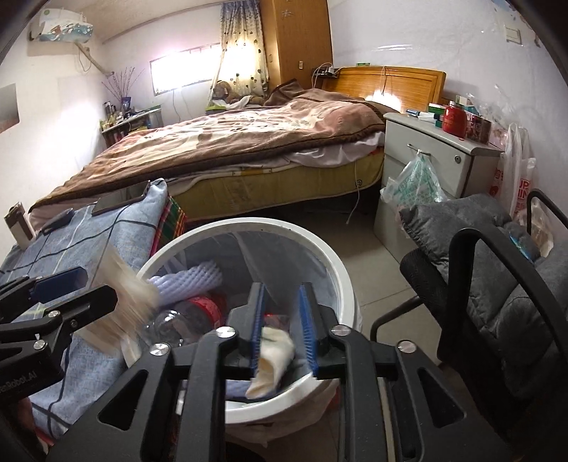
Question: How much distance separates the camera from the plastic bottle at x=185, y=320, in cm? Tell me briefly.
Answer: Estimated at 21.3 cm.

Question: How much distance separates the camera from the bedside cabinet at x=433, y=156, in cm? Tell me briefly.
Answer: Estimated at 50.2 cm.

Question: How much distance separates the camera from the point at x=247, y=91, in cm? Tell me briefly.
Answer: Estimated at 226.5 cm.

